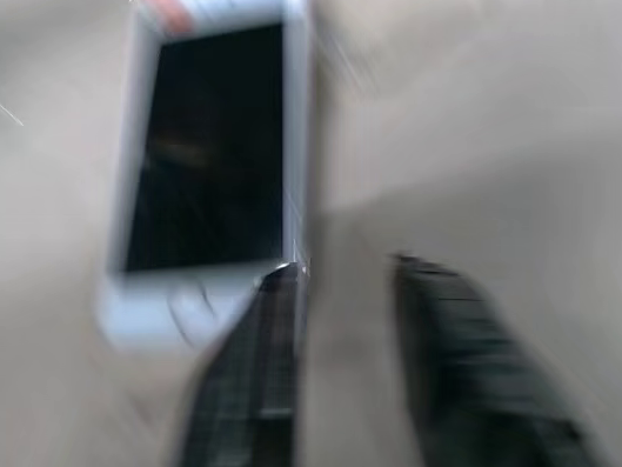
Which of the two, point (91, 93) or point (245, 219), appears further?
point (91, 93)

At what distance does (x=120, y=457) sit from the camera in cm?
11.2

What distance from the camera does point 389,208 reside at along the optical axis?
126 millimetres

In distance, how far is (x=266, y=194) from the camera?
120mm

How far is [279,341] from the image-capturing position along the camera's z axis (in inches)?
2.72

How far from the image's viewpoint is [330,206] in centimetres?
13.1

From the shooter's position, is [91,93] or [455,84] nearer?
[455,84]

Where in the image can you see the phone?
(207, 146)

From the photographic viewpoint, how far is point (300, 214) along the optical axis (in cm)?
11.9

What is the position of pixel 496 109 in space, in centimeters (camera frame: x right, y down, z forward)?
(5.2, -3.5, 13.1)

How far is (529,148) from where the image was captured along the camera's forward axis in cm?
12.5

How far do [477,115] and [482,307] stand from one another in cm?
7.3

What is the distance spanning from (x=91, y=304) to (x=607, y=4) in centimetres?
17.5

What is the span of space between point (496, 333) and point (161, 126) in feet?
0.358

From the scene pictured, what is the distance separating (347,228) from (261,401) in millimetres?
71

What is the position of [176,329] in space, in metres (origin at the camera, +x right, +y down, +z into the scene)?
(-0.034, 0.024, 0.115)

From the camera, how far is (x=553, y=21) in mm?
139

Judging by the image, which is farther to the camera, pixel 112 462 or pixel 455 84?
pixel 455 84
